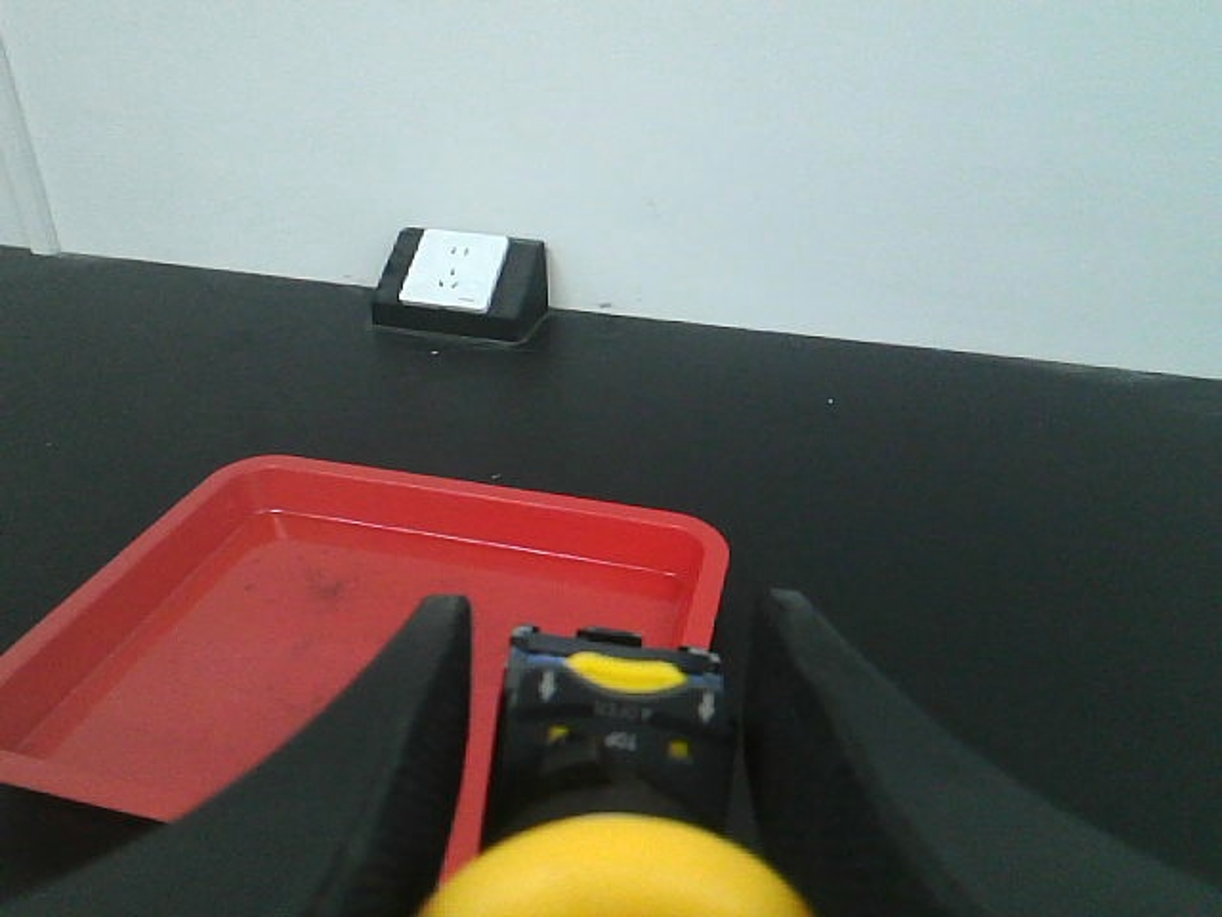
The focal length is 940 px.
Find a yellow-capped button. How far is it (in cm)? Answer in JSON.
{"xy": [634, 677], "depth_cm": 11.2}
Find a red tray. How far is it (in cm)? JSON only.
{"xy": [205, 644], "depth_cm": 51.4}
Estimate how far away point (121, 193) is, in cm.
100.3
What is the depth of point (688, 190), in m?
0.852
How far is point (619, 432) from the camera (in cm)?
72.4
